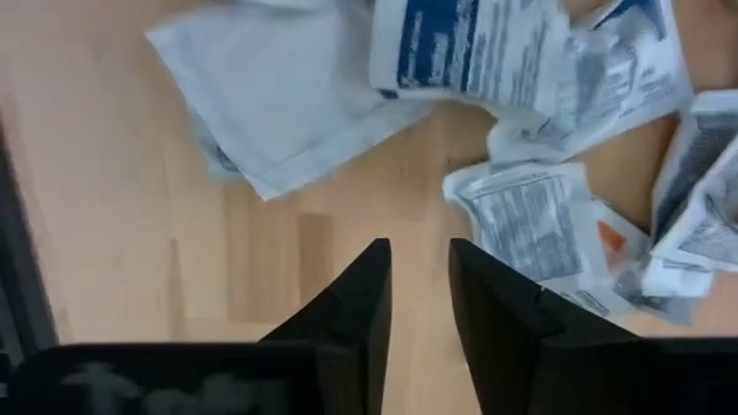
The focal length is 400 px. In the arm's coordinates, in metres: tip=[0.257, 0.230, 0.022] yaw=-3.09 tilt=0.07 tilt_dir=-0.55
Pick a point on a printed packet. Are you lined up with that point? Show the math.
Printed packet: pixel (528, 224)
Going straight down, the gripper lands at: (427, 217)
Error right in the picture ≈ 0.035 m
Error up in the picture ≈ -0.002 m
Picture right, in the arm's axes = (cos(yaw), sin(yaw)) = (cos(-3.09), sin(-3.09)) = (-0.999, -0.052)
Picture up, in the arm's axes = (-sin(yaw), cos(yaw)) = (0.052, -0.999)
Move = error right * picture right + error up * picture up = 0.035 * (-0.999, -0.052) + (-0.002) * (0.052, -0.999) = (-0.035, 0.000) m
Target = tip + move = (0.257, 0.230) + (-0.035, 0.000) = (0.222, 0.230) m
Length of the move = sqrt((-0.035)^2 + 0.000^2) = 0.035 m
Lined up (within 0.02 m)? 0.035 >= 0.02, so no
